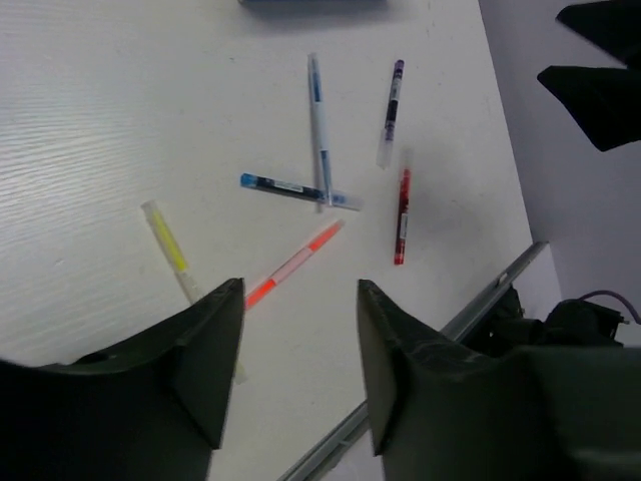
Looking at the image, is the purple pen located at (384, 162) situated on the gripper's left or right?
Right, judging by the image.
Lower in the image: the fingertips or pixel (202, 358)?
Pixel (202, 358) is lower in the image.
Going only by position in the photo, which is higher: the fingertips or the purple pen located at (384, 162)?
The purple pen located at (384, 162) is higher in the photo.
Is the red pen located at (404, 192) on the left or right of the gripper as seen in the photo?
Right for the red pen located at (404, 192).
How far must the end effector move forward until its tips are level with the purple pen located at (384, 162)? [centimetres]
Around 27.2 cm forward.
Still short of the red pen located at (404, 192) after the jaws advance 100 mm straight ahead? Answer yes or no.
yes
